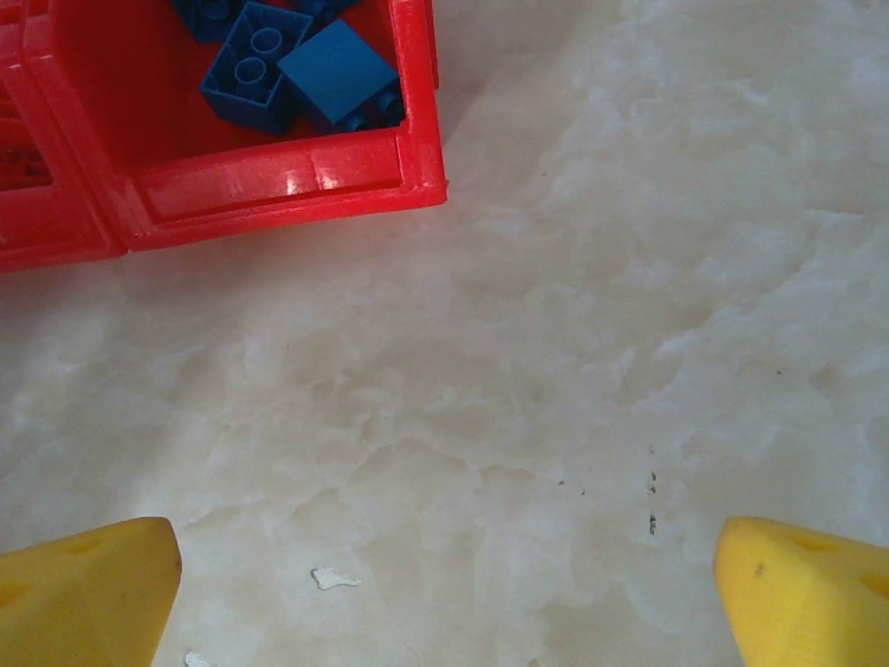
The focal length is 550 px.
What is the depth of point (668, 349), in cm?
20.4
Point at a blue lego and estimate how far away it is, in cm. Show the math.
Location: (347, 89)
Edge pixels: (304, 114), (384, 60)
Size in the image = √((384 - 304)² + (114 - 60)²) = 97 px
Real size ≈ 3.8 cm
Depth = focal length × real size / size in the image = 550 × 3.8 / 97 = 21.5 cm
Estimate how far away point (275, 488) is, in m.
0.200
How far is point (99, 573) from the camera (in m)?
0.074
